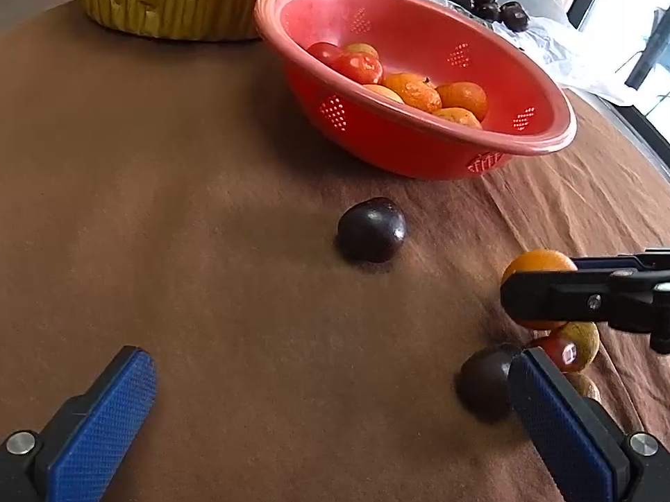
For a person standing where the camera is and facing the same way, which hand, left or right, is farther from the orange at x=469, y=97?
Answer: left
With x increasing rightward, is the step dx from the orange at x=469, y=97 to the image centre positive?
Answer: no
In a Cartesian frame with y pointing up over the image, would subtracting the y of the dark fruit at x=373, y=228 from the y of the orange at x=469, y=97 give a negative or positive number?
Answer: positive
